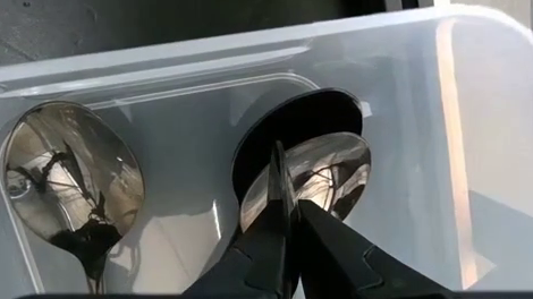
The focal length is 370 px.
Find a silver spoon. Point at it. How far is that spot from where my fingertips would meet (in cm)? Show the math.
Where the fingertips would meet: at (300, 220), depth ≈ 10.9 cm
Silver spoon: at (75, 185), depth ≈ 11.9 cm
Forward = object depth − fingertip depth = 11.9 − 10.9 = 1.0 cm
Right of the fingertips ≈ -7.2 cm
Down from the fingertips ≈ -1.0 cm
Distance = √(forward² + right² + down²) = √(1.0² + (-7.2)² + (-1.0)²) = 7.3 cm
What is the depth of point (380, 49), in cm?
14.7
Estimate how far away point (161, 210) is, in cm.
14.7
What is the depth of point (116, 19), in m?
0.132
